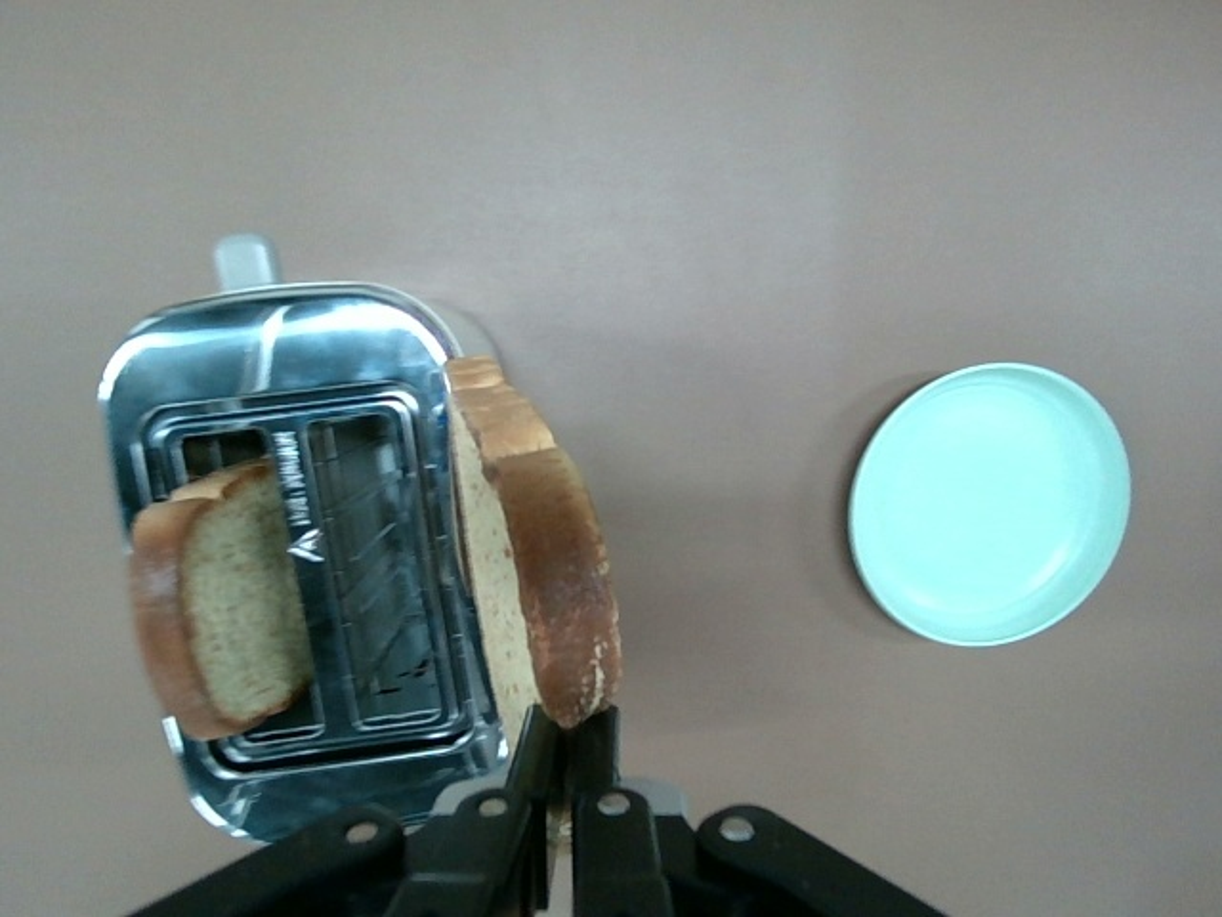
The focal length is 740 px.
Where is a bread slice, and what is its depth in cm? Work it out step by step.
Location: (222, 635)
Opposite edges: (192, 485), (241, 730)
Apparent size = sqrt((241 - 192)^2 + (730 - 485)^2) = 250 px
True size: about 10.1 cm
Distance = focal length * true size / apparent size = 740 * 10.1 / 250 = 29.9 cm
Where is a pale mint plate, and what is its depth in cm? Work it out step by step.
Location: (990, 486)
Opposite edges: (850, 504), (1129, 504)
Apparent size = 1129 - 850 = 279 px
True size: about 20.0 cm
Distance = focal length * true size / apparent size = 740 * 20.0 / 279 = 53.0 cm
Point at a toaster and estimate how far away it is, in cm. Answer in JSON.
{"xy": [319, 377], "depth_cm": 30.2}
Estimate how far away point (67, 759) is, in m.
0.511
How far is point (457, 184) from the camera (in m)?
0.468
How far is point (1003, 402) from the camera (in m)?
0.509
